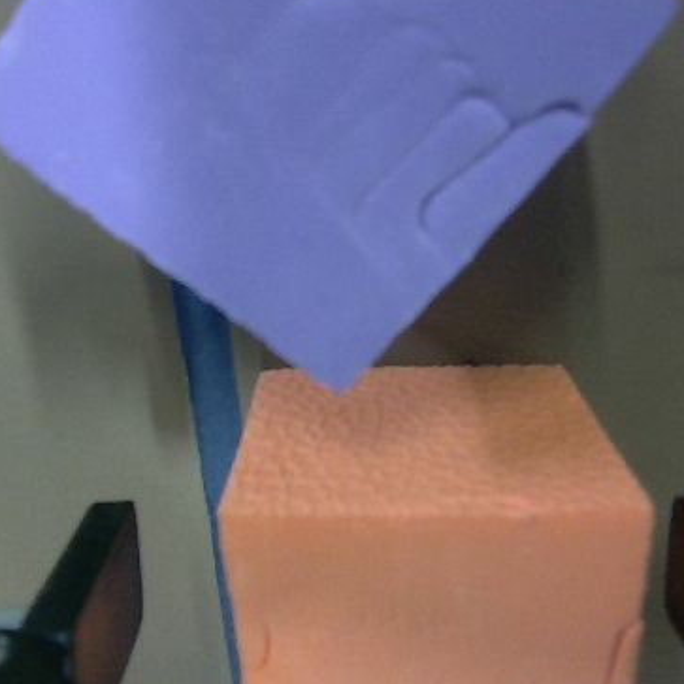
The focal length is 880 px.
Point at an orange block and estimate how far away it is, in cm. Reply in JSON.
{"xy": [434, 528], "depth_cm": 11.9}
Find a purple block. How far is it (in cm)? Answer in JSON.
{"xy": [300, 70], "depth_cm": 10.2}
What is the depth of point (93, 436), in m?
0.180
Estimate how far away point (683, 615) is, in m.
0.138
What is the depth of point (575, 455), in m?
0.133
